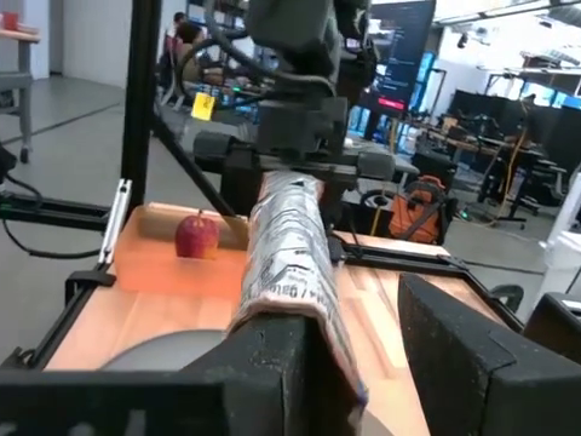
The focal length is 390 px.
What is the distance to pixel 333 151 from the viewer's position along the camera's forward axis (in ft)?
1.150

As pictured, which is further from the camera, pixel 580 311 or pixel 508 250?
pixel 508 250

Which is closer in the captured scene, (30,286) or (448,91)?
(30,286)

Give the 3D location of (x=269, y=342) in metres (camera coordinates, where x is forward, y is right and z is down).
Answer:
(0.068, -0.004, 0.022)

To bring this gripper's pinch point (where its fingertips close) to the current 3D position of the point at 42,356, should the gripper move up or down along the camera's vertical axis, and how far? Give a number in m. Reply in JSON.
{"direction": "down", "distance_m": 0.133}

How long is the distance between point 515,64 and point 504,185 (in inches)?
70.50

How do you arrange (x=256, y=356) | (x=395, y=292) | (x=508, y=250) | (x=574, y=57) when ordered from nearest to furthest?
(x=256, y=356) → (x=395, y=292) → (x=508, y=250) → (x=574, y=57)

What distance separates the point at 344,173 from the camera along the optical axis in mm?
348

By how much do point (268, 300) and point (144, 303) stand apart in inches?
21.34

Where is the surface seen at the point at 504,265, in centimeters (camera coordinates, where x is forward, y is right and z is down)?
(321.3, 183.7, 41.2)

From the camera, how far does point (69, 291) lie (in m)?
0.592

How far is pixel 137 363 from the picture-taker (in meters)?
0.455

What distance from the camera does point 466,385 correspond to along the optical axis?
64 mm

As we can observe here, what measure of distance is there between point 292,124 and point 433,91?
552.7 cm

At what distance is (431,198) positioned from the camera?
3.110 meters

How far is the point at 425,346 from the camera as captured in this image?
0.082 metres

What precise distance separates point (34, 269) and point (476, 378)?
2.274m

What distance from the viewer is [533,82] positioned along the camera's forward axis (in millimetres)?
4830

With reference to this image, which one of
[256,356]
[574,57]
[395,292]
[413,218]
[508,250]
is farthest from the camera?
[574,57]

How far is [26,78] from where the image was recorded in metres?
3.132

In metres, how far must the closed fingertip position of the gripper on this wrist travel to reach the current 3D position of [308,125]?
0.240

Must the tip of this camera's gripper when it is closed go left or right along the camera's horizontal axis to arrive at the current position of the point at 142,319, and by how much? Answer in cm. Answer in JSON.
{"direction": "left", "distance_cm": 21.8}

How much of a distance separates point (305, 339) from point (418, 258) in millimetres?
881

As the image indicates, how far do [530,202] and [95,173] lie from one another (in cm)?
490.5

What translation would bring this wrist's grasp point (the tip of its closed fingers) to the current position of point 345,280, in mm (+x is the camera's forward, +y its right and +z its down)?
(654, 89, 103)

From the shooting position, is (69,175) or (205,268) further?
(69,175)

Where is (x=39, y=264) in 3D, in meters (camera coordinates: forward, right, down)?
(2.009, -1.215, 0.228)
